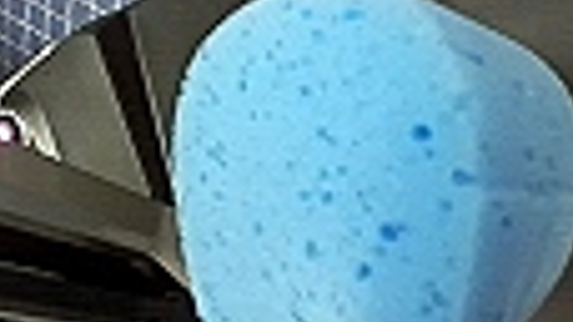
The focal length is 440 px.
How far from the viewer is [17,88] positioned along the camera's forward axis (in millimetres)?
537

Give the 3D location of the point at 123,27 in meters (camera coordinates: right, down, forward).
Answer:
(-0.169, -0.138, 0.480)

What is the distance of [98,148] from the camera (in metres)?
0.48

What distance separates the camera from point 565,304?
0.28 meters

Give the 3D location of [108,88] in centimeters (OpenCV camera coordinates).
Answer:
(-17.7, -7.2, 45.8)

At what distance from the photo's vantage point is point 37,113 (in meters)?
0.52

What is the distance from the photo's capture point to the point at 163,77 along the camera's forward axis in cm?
46.9

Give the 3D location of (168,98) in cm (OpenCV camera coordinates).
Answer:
(-12.0, -6.4, 46.7)

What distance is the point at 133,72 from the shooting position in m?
0.47

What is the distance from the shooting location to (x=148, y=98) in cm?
47.8

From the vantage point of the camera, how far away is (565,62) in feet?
0.83

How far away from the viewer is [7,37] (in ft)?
3.15
